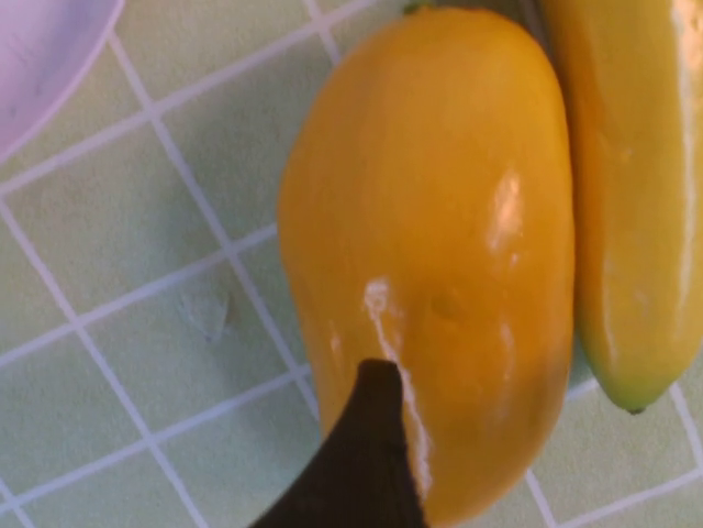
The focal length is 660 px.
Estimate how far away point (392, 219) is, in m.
0.12
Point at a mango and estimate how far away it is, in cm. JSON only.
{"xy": [439, 241], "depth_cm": 12.3}
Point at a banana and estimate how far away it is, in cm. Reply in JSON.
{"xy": [633, 197], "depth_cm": 14.1}
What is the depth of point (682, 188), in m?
0.14
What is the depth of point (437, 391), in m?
0.13
